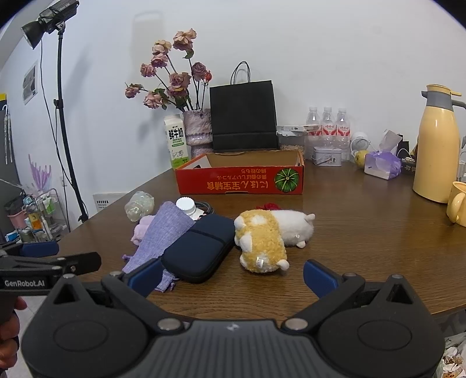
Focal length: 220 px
Width across the plush at (258,236), please. Answer: Approximately 55 mm
dist the case at (196,255) to the red cardboard box at (261,172)? Answer: Approximately 294 mm
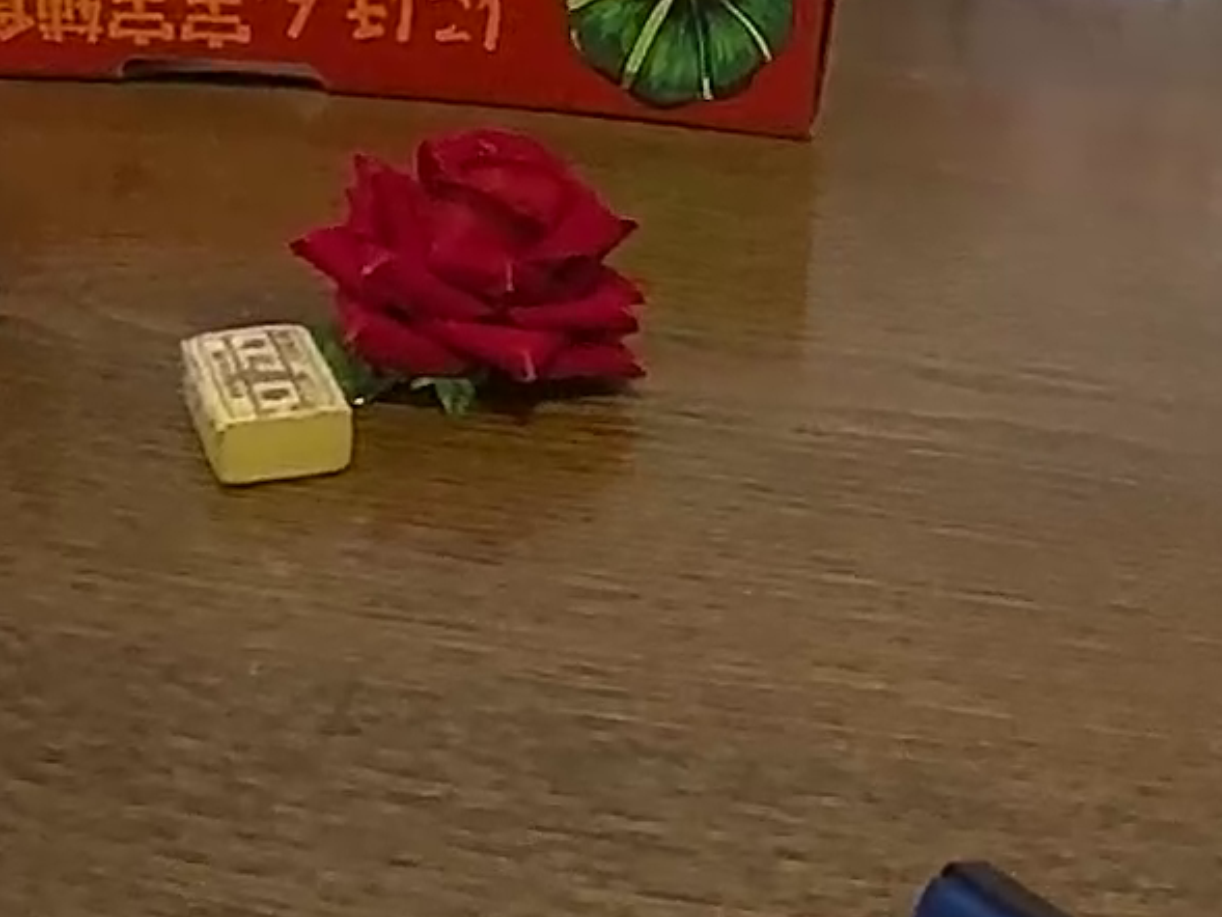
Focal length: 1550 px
Width across the small yellow block at (266,399), please. Answer: Approximately 24 mm
dist the red rose at (474,268) to the small yellow block at (266,399)? Answer: Approximately 40 mm
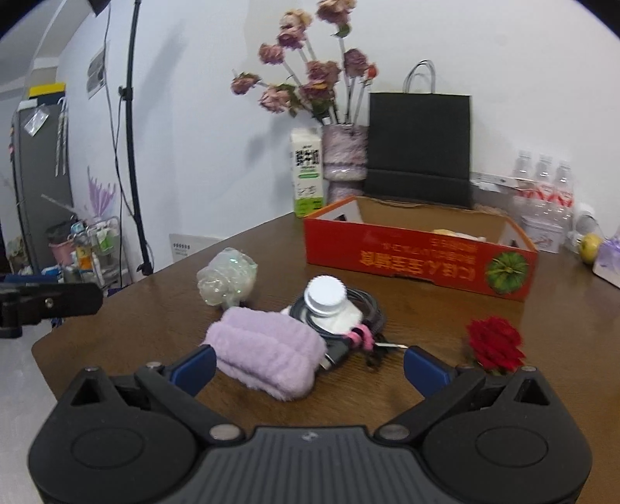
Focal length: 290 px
Width across the fluffy purple cloth at (272,352), please. Answer: Approximately 62 mm
dist the fluffy purple cloth at (272,352) to the red cardboard box at (358,233)? Answer: Approximately 235 mm
